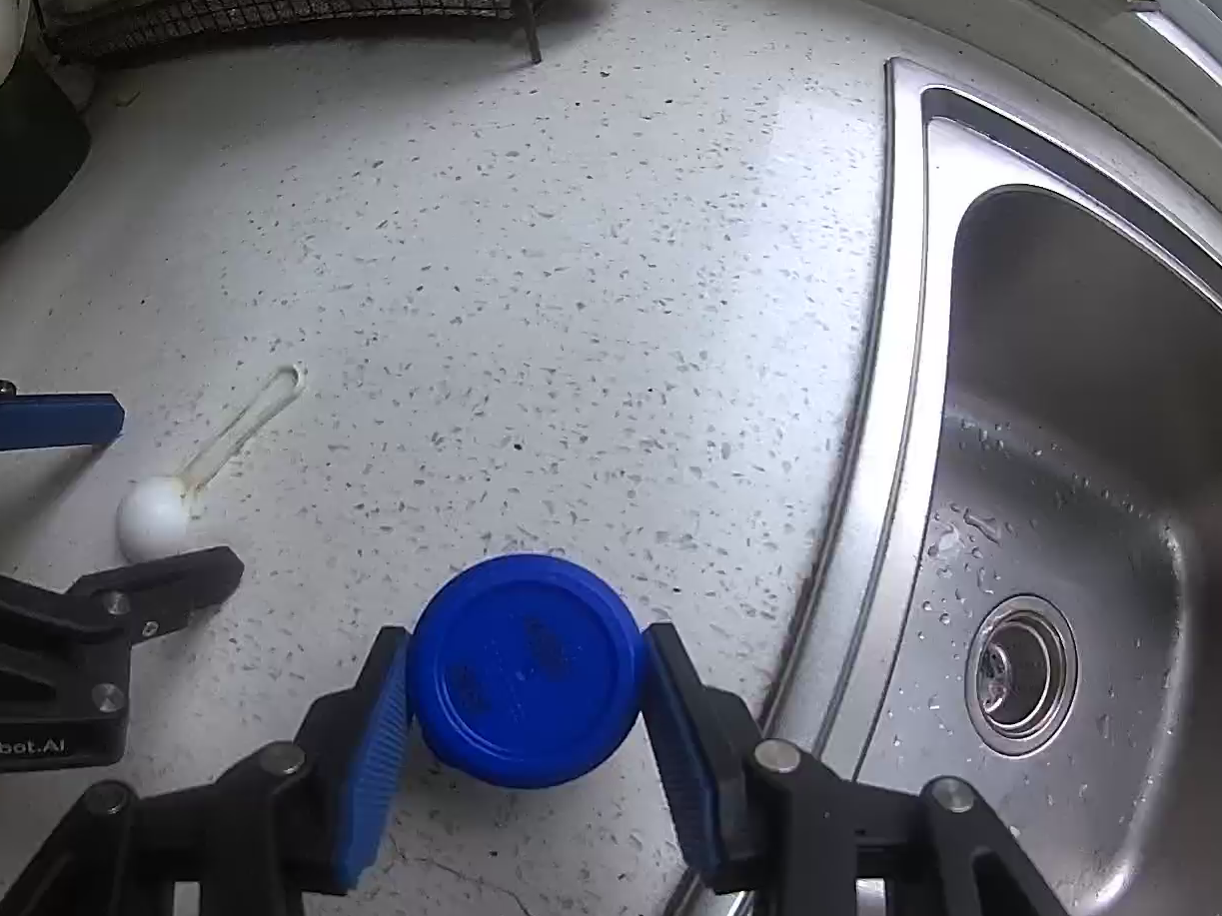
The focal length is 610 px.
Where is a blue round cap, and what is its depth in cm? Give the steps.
Position in the image: (526, 648)
Opposite edges: (408, 671), (639, 671)
Size in pixels = 639 - 408 = 231 px
True size: about 4.1 cm
Distance from the camera = focal length * true size / size in pixels = 610 * 4.1 / 231 = 10.8 cm
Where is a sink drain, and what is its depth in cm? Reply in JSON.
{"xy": [1020, 657], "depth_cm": 29.4}
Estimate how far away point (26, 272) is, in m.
0.232
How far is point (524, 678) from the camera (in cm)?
10.3
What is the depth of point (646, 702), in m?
0.104
